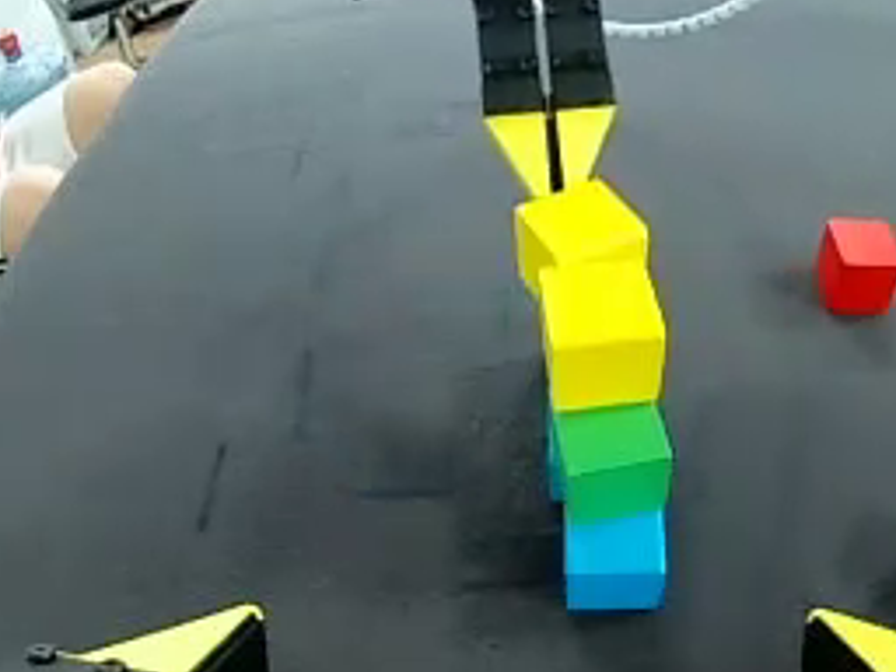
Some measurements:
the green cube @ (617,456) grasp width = 3 cm
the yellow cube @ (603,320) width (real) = 3 cm
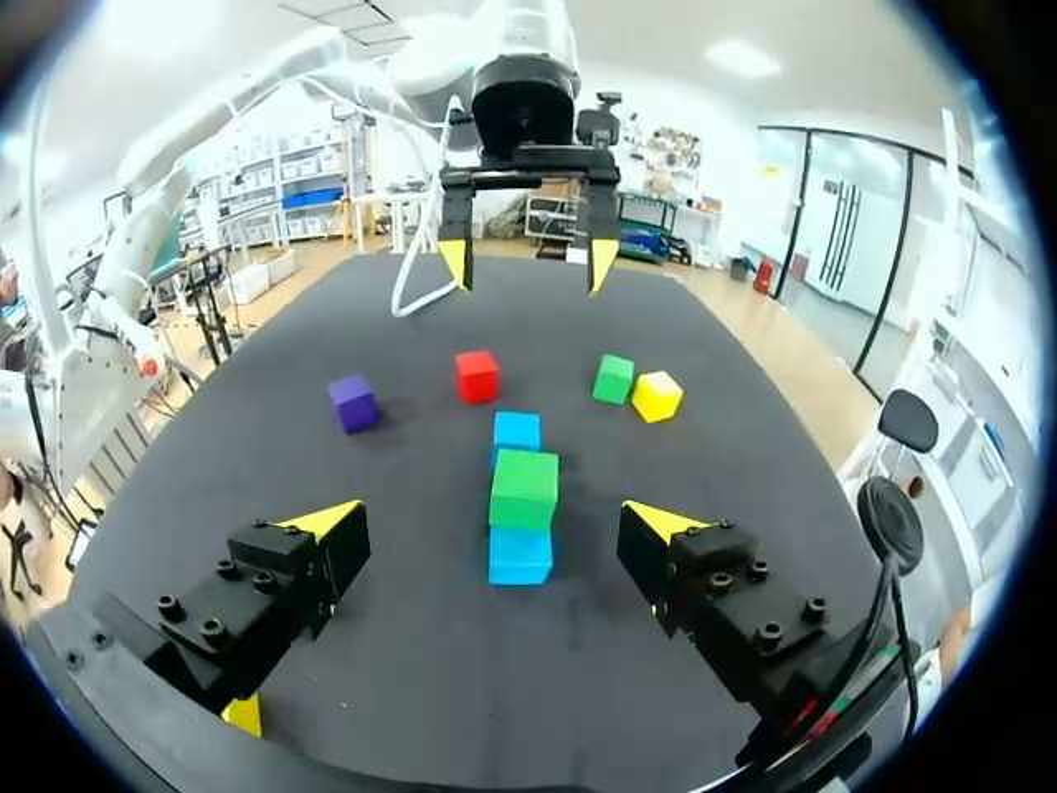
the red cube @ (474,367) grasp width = 3 cm
